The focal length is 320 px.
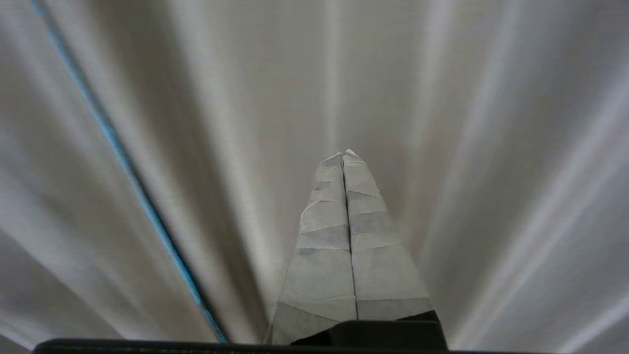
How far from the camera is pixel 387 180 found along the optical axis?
0.393m

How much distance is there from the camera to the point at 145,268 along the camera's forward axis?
0.451 m

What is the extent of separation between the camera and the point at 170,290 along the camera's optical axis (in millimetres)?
483

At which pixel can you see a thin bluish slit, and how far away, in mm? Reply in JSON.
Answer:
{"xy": [128, 169], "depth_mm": 355}

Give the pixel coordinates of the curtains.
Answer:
(472,147)

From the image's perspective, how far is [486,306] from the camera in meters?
0.527

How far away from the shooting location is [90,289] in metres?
0.470

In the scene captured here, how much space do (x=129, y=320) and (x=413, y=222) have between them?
487 millimetres

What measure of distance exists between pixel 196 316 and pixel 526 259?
52.1cm

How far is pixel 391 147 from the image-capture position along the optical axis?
14.48 inches

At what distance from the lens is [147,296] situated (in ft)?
1.602

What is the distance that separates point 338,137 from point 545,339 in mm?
536

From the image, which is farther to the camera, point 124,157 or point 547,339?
point 547,339

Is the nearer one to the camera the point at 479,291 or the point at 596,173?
the point at 596,173

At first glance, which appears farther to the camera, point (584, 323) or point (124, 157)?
point (584, 323)

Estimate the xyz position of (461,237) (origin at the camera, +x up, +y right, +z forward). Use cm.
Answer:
(-8.3, 20.4, 44.5)

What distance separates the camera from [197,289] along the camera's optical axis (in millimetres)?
488

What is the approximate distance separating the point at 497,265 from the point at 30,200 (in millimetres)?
623

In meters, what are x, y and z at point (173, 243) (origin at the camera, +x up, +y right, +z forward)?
(-0.088, -0.193, 0.427)
